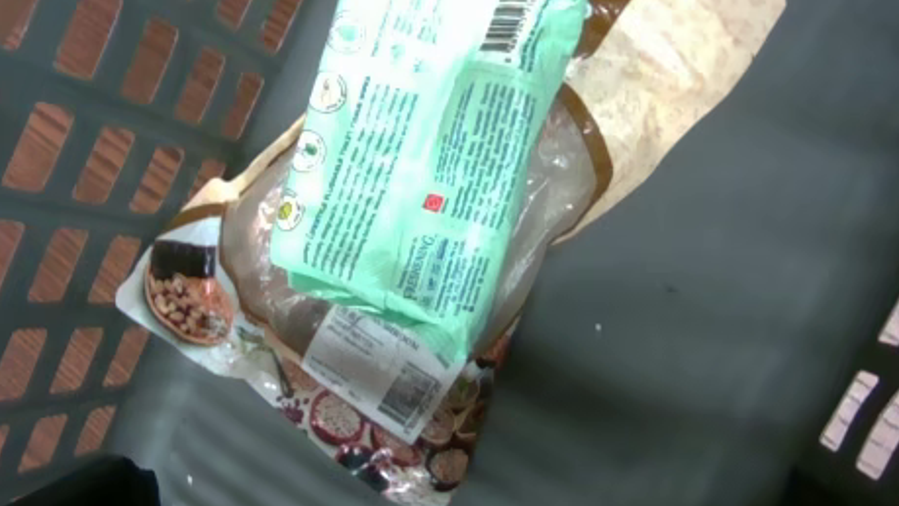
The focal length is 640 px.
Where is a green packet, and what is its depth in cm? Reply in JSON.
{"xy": [459, 20], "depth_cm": 18.9}
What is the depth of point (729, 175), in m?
0.223
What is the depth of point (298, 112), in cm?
25.1
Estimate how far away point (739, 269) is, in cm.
22.2
